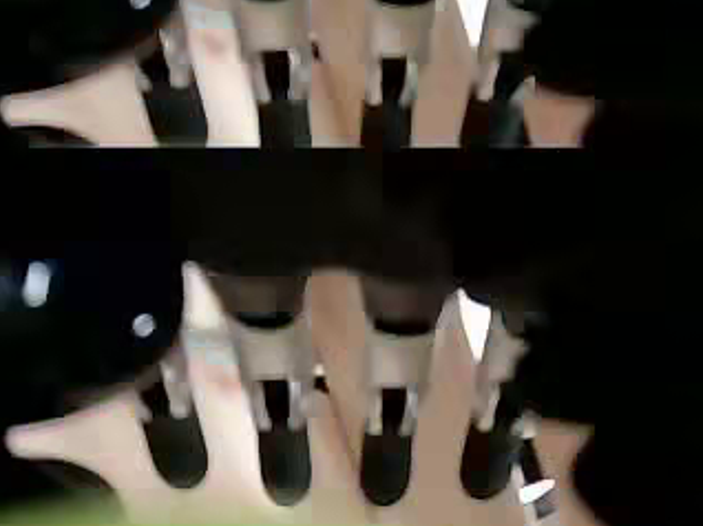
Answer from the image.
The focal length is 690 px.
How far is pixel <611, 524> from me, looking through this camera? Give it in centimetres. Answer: Roughly 9.2 cm.
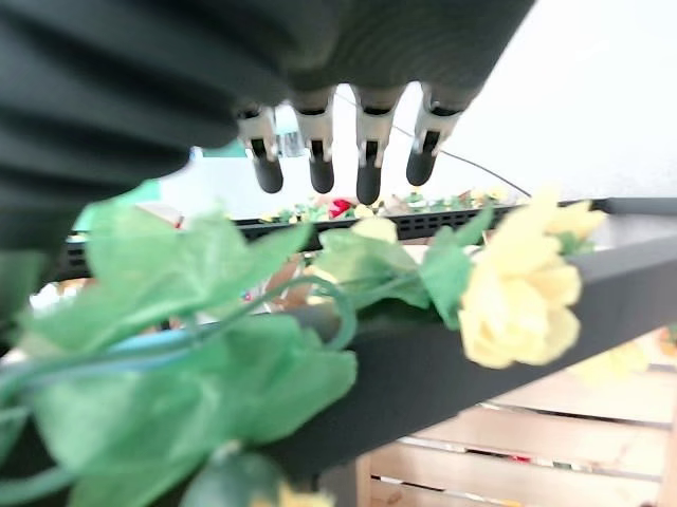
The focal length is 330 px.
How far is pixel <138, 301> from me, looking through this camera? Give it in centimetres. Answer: Roughly 7.7 cm.
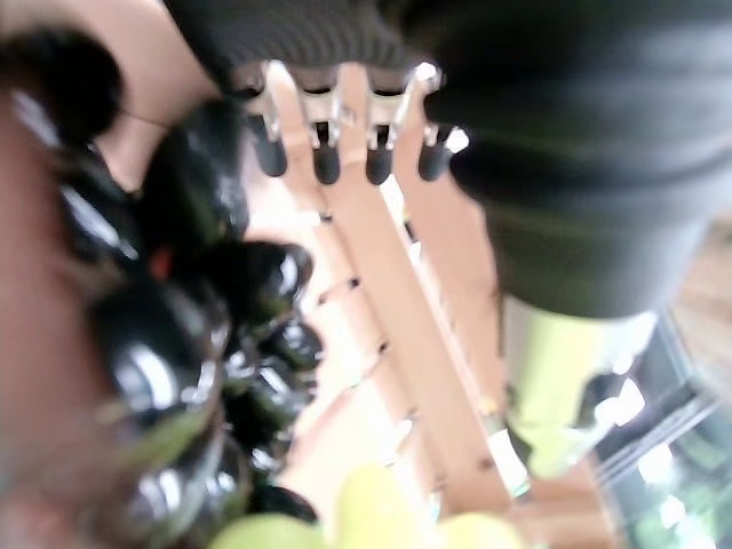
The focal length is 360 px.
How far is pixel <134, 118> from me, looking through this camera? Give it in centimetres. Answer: Roughly 9.0 cm.
